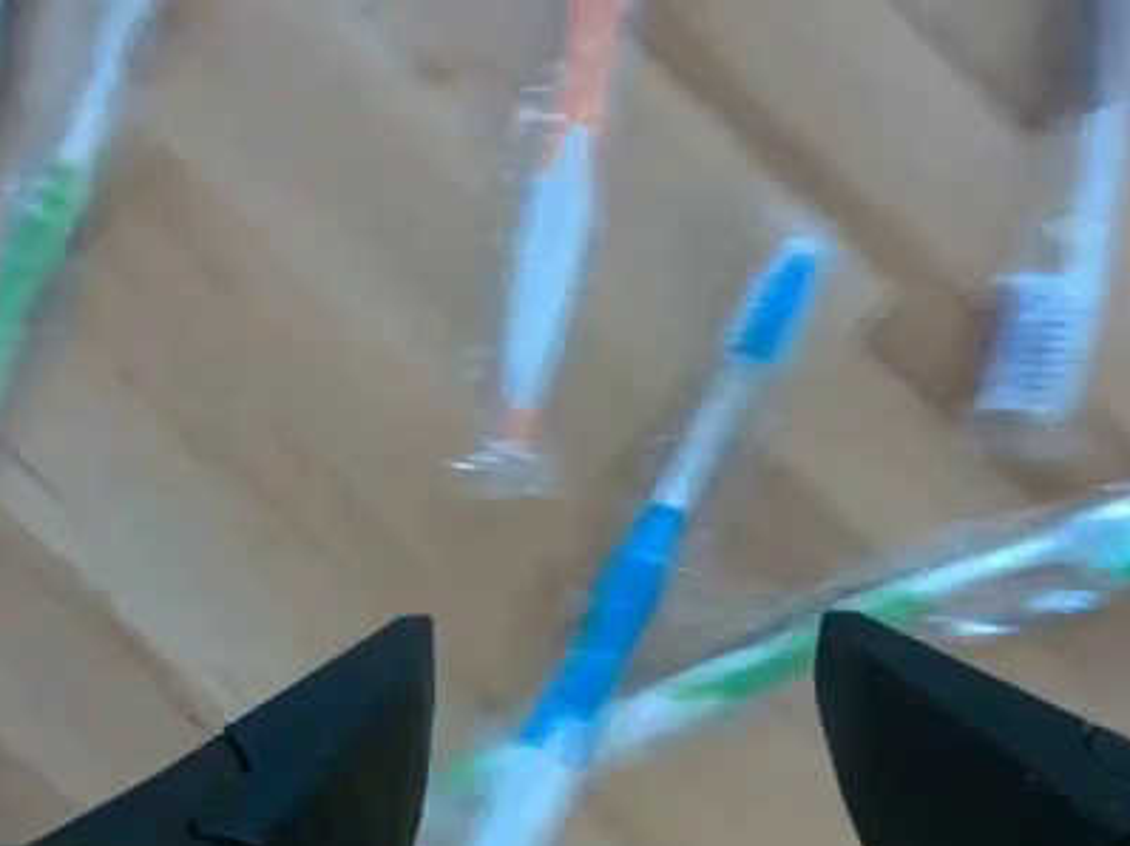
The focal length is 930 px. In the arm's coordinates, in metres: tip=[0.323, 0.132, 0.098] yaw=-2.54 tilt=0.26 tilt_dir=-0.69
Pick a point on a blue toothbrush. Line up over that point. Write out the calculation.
Blue toothbrush: at (634, 580)
Where the gripper would land: (640, 538)
Error right in the image ≈ -0.001 m
Error up in the image ≈ -0.009 m
Image right, in the arm's axes = (cos(yaw), sin(yaw)) = (cos(-2.54), sin(-2.54)) = (-0.824, -0.566)
Image up, in the arm's axes = (-sin(yaw), cos(yaw)) = (0.566, -0.824)
Move = error right × image right + error up × image up = -0.001 × (-0.824, -0.566) + (-0.009) × (0.566, -0.824) = (-0.004, 0.008) m
New position = tip + move = (0.323, 0.132) + (-0.004, 0.008) = (0.319, 0.140) m
Length of the move = √((-0.004)² + 0.008²) = 0.009 m
Already lined up (within 0.02 m)? 0.009 < 0.02, so yes
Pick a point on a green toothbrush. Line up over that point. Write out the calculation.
Green toothbrush: at (938, 580)
Where the gripper would land: (640, 538)
Error right in the image ≈ 0.066 m
Error up in the image ≈ -0.009 m
Image right, in the arm's axes = (cos(yaw), sin(yaw)) = (cos(-2.54), sin(-2.54)) = (-0.824, -0.566)
Image up, in the arm's axes = (-sin(yaw), cos(yaw)) = (0.566, -0.824)
Move = error right × image right + error up × image up = 0.066 × (-0.824, -0.566) + (-0.009) × (0.566, -0.824) = (-0.059, -0.030) m
New position = tip + move = (0.323, 0.132) + (-0.059, -0.030) = (0.264, 0.102) m
Length of the move = √((-0.059)² + (-0.030)²) = 0.066 m
Already lined up (within 0.02 m)? 0.066 ≥ 0.02, so no
